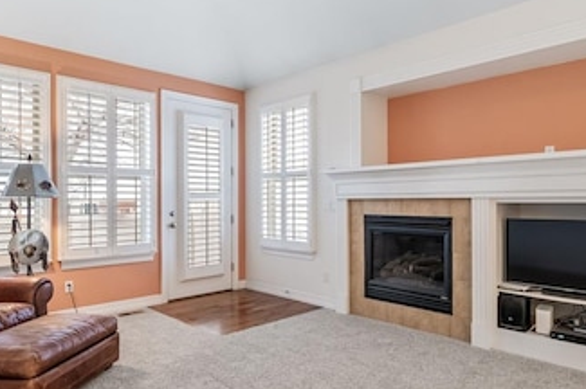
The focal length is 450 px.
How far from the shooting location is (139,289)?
5.14m

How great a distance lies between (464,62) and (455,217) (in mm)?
1316

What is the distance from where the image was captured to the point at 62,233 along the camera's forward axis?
459 centimetres

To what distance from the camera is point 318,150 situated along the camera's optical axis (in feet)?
16.6

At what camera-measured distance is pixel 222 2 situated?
4.49m

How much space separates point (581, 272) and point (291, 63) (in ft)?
11.5

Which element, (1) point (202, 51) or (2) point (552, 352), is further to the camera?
(1) point (202, 51)

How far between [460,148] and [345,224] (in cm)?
137

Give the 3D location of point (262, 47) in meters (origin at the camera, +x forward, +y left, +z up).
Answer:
(4.98, 0.31, 1.62)

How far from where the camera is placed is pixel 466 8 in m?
3.60

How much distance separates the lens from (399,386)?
2.84 metres

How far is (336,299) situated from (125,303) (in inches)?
88.8

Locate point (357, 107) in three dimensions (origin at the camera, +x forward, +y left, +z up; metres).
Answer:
(4.63, -0.69, 0.91)

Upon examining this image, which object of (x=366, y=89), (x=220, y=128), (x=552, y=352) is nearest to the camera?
(x=552, y=352)

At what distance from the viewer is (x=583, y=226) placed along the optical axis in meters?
3.10

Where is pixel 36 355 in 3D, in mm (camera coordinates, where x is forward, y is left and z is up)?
(2548, 1354, -858)

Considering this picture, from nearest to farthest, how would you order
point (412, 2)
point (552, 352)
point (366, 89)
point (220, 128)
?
point (552, 352) < point (412, 2) < point (366, 89) < point (220, 128)

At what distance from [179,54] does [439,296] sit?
145 inches

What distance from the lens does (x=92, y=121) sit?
4.78 metres

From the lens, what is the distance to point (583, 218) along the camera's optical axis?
3.31 meters

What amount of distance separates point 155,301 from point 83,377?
2.36 metres

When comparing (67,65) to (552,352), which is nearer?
(552,352)
